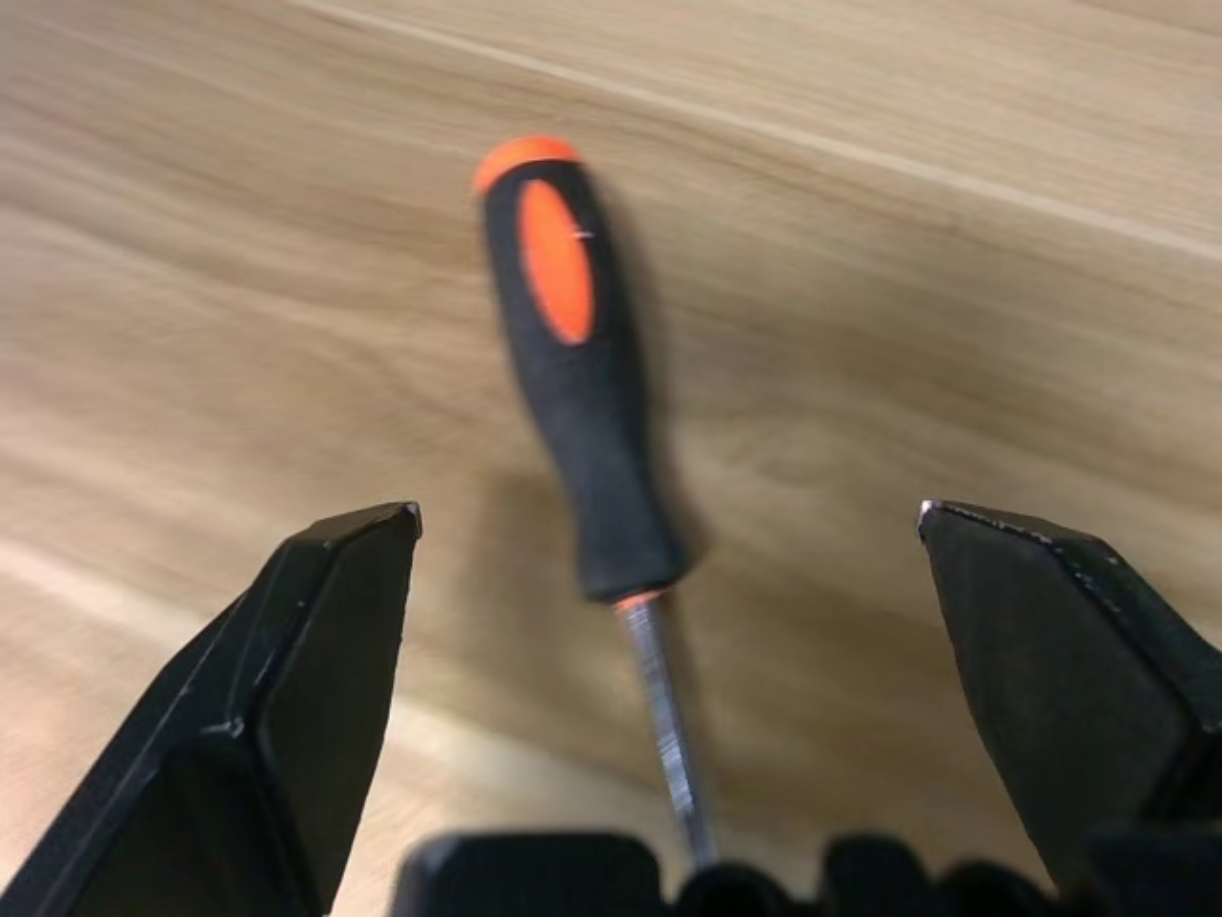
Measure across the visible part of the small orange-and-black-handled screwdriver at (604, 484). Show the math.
Actual span: about 12.1 cm
Edge pixels: (529, 141), (678, 818)
Apparent span = sqrt((678 - 529)^2 + (818 - 141)^2) = 693 px
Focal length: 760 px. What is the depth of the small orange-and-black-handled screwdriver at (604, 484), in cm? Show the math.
Depth = focal length * actual span / apparent span = 760 * 12.1 / 693 = 13.3 cm
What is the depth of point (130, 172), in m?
0.162
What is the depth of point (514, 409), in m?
0.142
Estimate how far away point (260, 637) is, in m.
0.066
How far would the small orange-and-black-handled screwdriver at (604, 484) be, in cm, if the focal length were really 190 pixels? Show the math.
Depth = focal length * actual span / apparent span = 190 * 12.1 / 693 = 3.3 cm
